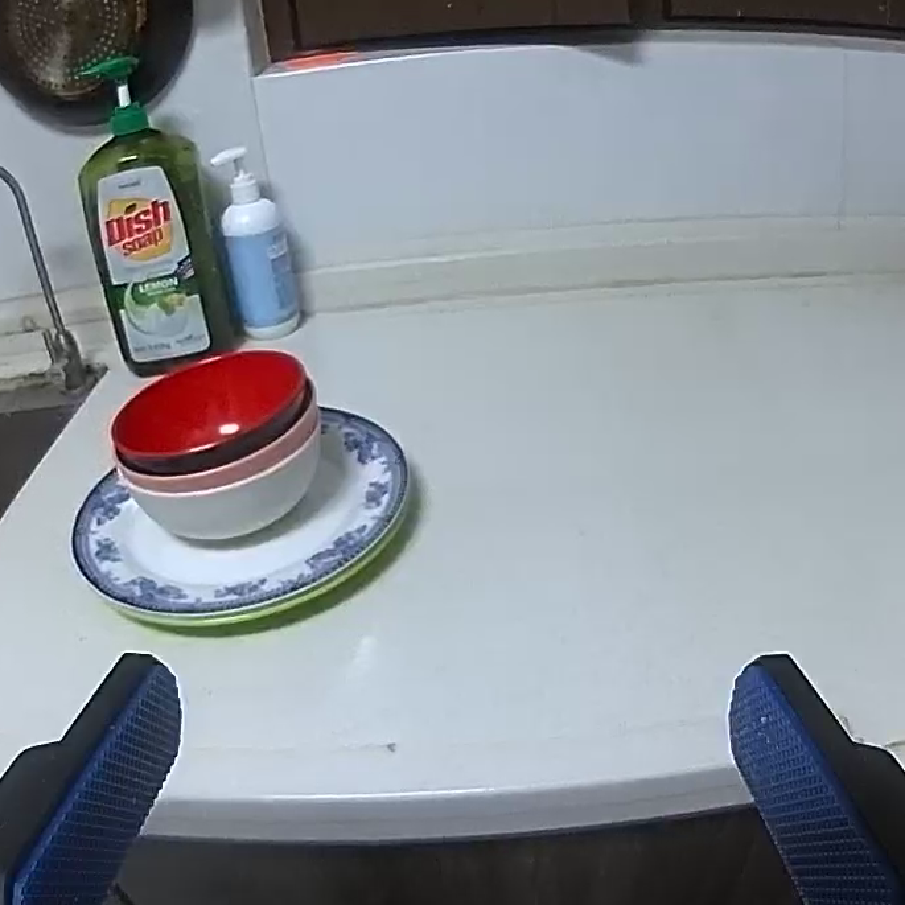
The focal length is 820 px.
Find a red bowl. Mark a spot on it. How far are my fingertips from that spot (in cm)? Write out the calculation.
Where the fingertips would meet: at (460, 659), depth ~ 12.9 cm
Red bowl: at (204, 415), depth ~ 49.0 cm
Forward = object depth - fingertip depth = 49.0 - 12.9 = 36.1 cm
Right of the fingertips ~ -15.6 cm
Down from the fingertips ~ -4.9 cm
Distance = sqrt(forward**2 + right**2 + down**2) = sqrt(36.1**2 + (-15.6)**2 + (-4.9)**2) = 39.6 cm
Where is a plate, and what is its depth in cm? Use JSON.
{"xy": [175, 583], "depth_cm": 42.8}
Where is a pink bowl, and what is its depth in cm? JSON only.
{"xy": [284, 445], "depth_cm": 43.1}
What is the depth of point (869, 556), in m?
0.417
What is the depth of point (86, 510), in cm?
48.9
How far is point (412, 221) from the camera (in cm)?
76.7
